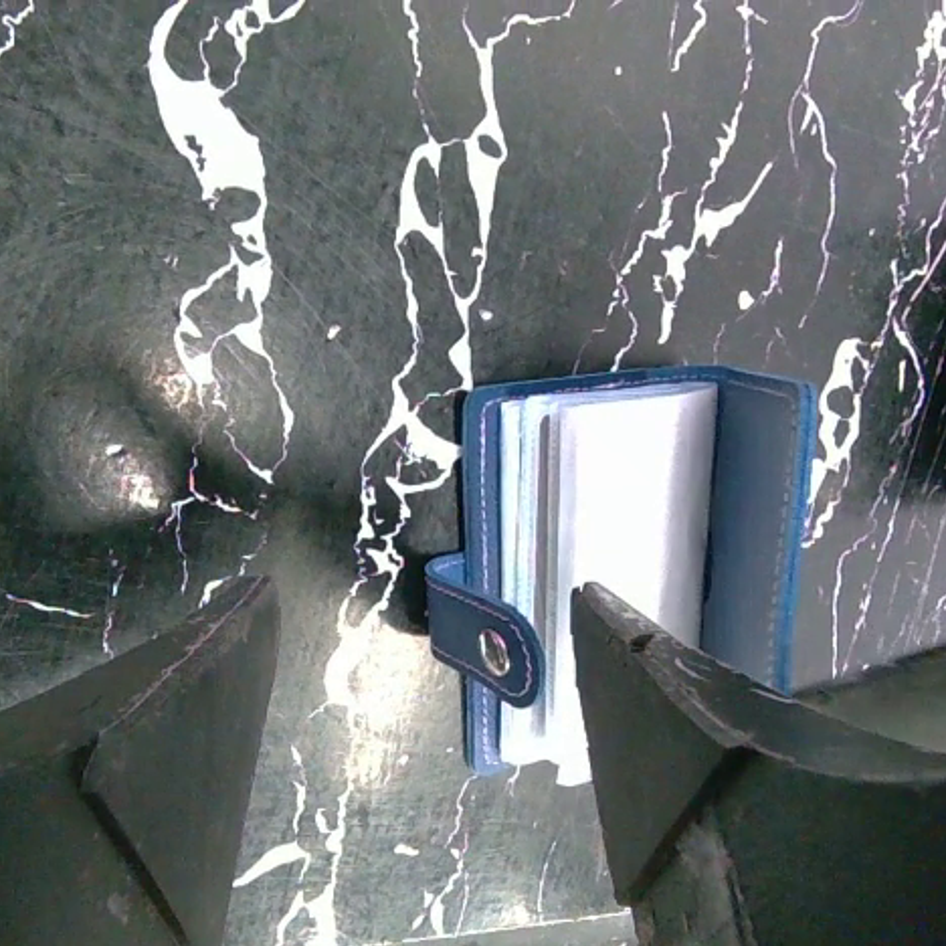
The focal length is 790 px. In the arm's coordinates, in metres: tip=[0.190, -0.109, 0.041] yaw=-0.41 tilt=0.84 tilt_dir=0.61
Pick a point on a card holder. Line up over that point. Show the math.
Card holder: at (480, 635)
Going straight down, the gripper lands at: (343, 552)
Offset right in the picture ~ 0.016 m
Offset up in the picture ~ -0.013 m
Picture right, in the arm's axes = (cos(yaw), sin(yaw)) = (cos(-0.41), sin(-0.41)) = (0.917, -0.399)
Picture up, in the arm's axes = (-sin(yaw), cos(yaw)) = (0.399, 0.917)
Move = offset right * picture right + offset up * picture up = 0.016 * (0.917, -0.399) + (-0.013) * (0.399, 0.917) = (0.009, -0.018) m
Target = tip + move = (0.190, -0.109) + (0.009, -0.018) = (0.199, -0.127) m
Distance to move = sqrt(0.009**2 + (-0.018)**2) = 0.02012 m
Lined up to begin with (within 0.02 m)? 0.02012 >= 0.02, so no
